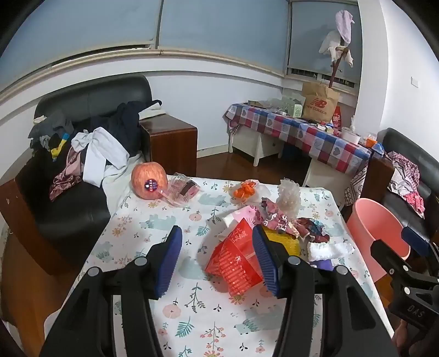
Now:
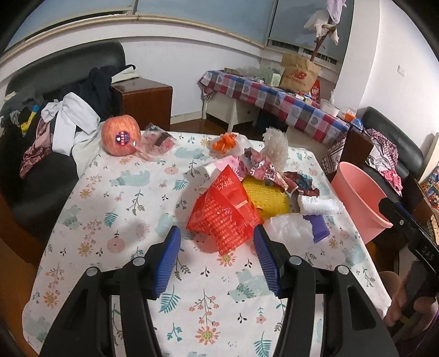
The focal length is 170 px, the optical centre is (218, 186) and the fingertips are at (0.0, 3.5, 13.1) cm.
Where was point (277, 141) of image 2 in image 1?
[290, 193]
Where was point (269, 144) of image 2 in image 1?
[282, 195]
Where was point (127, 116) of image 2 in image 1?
[155, 163]
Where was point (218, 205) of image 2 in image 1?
[231, 255]
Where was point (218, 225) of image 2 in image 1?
[230, 273]
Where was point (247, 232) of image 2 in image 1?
[254, 278]
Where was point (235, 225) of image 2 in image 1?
[245, 273]
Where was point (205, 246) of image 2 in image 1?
[220, 286]
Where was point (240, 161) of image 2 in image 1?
[257, 211]
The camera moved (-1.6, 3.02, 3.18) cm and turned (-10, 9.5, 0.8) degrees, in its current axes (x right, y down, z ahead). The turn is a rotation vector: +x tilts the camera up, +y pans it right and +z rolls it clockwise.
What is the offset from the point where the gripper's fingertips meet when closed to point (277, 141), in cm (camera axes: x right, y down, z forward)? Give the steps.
Same point in image 1: (290, 193)
Lens distortion: too large to triangulate
Depth ≈ 23.5 cm
Right of the camera ≈ 8.8 cm
Down from the camera ≈ -6.7 cm
Offset = (right, down, depth) − fingertips = (8.8, -6.7, 23.5) − (0.0, 3.5, 13.1) = (8.8, -10.2, 10.4) cm
Between the fingers? no
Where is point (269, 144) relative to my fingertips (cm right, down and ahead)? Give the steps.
Same point in image 1: (282, 195)
Lens distortion: too large to triangulate
Depth ≈ 24.1 cm
Right of the camera ≈ 7.7 cm
Down from the camera ≈ -6.4 cm
Offset = (right, down, depth) − fingertips = (7.7, -6.4, 24.1) − (0.0, 3.5, 13.1) = (7.7, -9.9, 11.0) cm
Between the fingers? no
